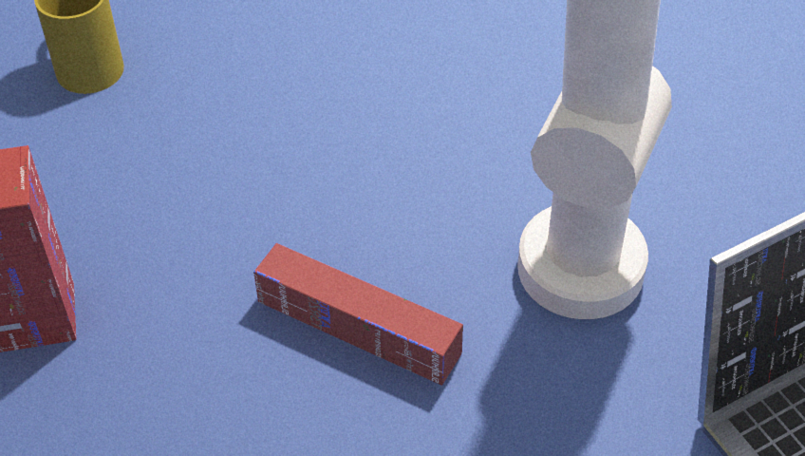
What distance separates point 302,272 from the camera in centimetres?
118.1

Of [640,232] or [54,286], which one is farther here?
[640,232]

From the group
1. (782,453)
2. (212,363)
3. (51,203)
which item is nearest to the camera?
(782,453)

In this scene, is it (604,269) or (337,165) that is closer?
(604,269)

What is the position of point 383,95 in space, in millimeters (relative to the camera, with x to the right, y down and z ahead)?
(-20, -139, 1390)

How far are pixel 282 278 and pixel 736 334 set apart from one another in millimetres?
394

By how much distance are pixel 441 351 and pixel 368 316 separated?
0.238 feet

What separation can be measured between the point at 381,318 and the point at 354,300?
31mm

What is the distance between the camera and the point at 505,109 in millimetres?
1375

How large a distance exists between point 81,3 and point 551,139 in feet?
1.94

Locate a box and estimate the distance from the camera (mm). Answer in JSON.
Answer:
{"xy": [359, 313], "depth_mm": 1151}

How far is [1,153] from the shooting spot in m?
1.08

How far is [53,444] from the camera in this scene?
112.5 cm

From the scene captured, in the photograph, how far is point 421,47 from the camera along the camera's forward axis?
1436mm

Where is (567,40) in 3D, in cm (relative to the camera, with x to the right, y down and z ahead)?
(12.6, -14.4, 101.3)

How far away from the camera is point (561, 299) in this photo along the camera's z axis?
3.882ft

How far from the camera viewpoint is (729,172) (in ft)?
4.32

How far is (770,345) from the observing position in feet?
3.61
